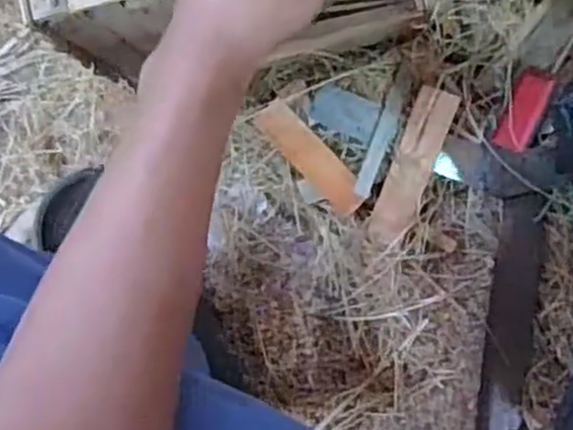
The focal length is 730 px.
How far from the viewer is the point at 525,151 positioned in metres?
0.67

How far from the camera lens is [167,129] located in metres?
0.32

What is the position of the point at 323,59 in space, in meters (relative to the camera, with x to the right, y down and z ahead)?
(0.035, -0.149, 0.699)

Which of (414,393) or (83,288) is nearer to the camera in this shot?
(83,288)

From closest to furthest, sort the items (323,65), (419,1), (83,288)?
(83,288), (419,1), (323,65)

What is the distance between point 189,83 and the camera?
323 millimetres

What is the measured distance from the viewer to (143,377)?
0.32m

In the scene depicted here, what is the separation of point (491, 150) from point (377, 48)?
14.2 centimetres

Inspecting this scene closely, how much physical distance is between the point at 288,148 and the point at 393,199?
0.357ft

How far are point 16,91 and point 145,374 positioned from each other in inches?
20.55

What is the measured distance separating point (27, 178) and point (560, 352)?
55.3cm

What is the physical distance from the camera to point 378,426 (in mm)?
727

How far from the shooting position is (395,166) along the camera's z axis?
67.6 cm

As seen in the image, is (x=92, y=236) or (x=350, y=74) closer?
(x=92, y=236)

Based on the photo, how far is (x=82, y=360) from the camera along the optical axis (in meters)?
0.31

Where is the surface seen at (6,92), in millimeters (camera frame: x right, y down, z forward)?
(-290, -127, 754)

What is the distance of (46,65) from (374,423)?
492 mm

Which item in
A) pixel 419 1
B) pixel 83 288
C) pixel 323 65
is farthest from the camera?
pixel 323 65

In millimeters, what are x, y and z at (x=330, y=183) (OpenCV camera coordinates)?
(42, -30, 692)

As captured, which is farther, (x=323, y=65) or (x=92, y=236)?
(x=323, y=65)

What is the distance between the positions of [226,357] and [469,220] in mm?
273

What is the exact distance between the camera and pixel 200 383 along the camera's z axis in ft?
1.30

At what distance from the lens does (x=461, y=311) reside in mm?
708
